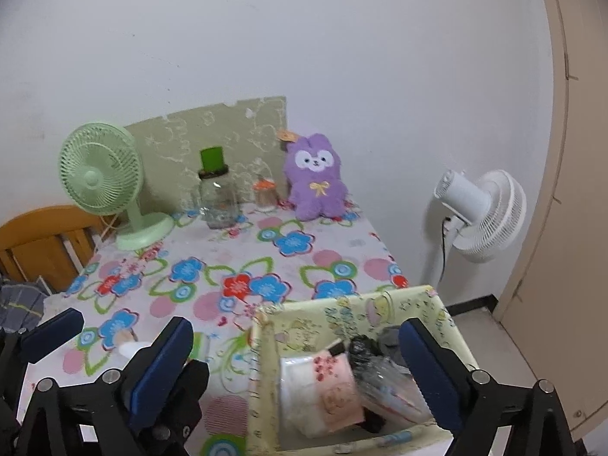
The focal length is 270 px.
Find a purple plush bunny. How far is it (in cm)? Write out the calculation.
Position in the image: (313, 164)
Edges: (289, 181), (340, 173)
Apparent span = √((340 − 289)² + (181 − 173)²) = 52 px
Actual span ≈ 12.2 cm
Distance = focal length × actual span / apparent span = 270 × 12.2 / 52 = 63.3 cm
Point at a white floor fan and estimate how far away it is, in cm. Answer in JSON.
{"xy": [488, 206], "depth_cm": 58.7}
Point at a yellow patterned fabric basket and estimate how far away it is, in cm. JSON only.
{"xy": [286, 329], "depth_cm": 27.6}
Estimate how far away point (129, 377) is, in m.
0.067
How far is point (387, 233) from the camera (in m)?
0.846
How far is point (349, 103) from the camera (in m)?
0.618
